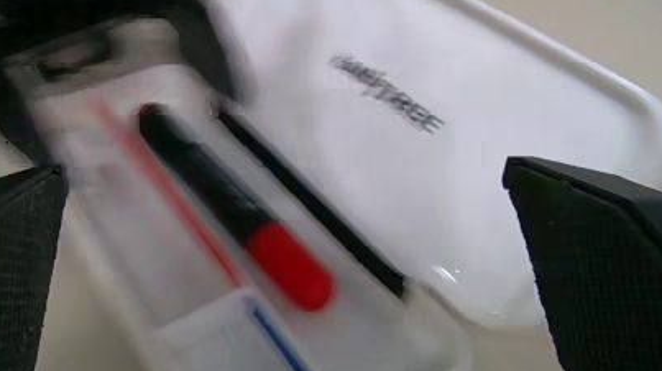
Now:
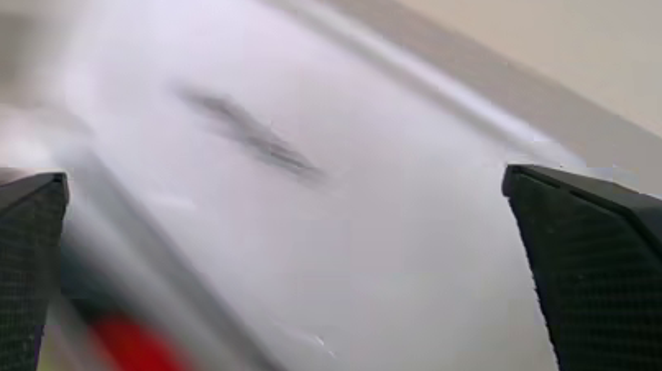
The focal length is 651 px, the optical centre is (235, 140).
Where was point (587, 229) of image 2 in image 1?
on the gripper
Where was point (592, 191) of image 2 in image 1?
on the gripper
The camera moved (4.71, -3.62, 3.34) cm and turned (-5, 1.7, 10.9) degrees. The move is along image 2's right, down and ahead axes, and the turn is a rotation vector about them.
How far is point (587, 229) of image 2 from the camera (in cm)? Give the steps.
Same point in image 1: it moves with the camera, so can't triangulate
Depth by eye ≈ 8.0 cm
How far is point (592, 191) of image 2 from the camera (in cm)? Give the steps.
Same point in image 1: it moves with the camera, so can't triangulate
Depth by eye ≈ 8.1 cm
